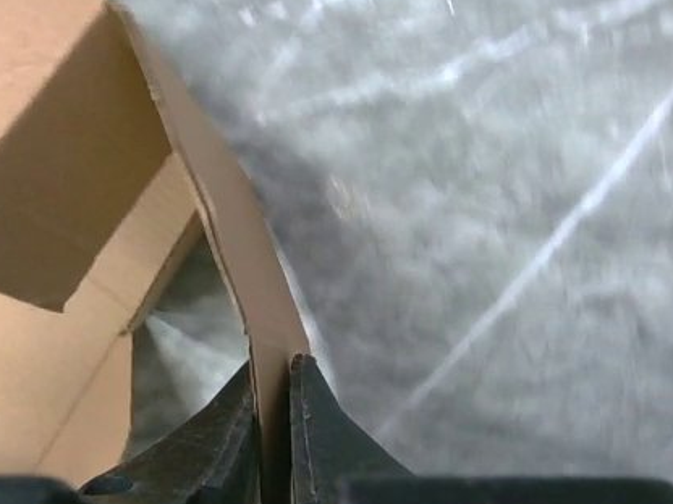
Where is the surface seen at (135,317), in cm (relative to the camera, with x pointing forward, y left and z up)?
(21.4, 6.9, -2.2)

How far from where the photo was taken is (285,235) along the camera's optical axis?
0.694 feet

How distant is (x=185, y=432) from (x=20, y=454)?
0.16 metres

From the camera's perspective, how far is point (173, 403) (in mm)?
215

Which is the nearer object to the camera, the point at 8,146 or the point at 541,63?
the point at 8,146

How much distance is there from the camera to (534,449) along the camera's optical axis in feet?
0.64

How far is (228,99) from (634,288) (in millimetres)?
142

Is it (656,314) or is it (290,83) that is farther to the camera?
(290,83)

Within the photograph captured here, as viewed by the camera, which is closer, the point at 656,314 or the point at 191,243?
the point at 656,314

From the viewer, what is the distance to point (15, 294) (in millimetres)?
132

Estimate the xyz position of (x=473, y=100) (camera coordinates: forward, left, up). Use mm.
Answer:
(205, -42, 47)

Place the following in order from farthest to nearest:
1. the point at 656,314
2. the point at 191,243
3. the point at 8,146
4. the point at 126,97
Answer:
the point at 191,243
the point at 656,314
the point at 126,97
the point at 8,146

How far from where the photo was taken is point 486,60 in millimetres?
205

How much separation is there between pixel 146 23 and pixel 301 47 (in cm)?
5.7

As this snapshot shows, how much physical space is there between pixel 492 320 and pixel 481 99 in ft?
0.23

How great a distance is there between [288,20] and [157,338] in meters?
0.12

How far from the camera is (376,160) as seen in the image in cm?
20.8

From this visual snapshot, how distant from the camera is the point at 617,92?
19.8cm

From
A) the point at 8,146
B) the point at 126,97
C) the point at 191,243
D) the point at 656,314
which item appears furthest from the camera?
the point at 191,243

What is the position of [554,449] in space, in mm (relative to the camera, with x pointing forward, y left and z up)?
(195, -67, -61)

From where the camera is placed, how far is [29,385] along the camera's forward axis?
8.54 inches

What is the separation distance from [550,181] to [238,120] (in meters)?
0.10

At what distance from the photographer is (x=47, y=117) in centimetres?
11.3
